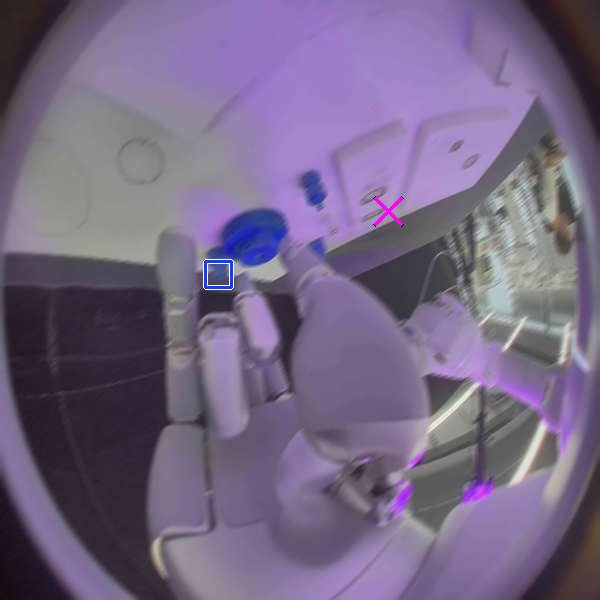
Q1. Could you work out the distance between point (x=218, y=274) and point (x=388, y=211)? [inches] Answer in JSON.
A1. {"value_in": 7.6}

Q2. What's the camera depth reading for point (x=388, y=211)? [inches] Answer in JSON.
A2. {"value_in": 6.7}

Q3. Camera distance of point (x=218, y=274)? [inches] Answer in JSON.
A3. {"value_in": 5.8}

